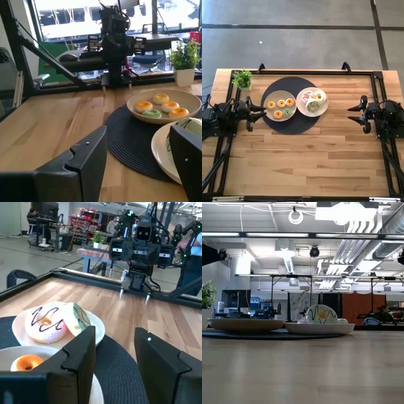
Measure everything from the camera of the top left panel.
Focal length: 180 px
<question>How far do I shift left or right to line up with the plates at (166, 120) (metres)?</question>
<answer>right 0.086 m</answer>
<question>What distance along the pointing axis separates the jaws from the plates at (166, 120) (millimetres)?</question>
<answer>about 282 mm</answer>
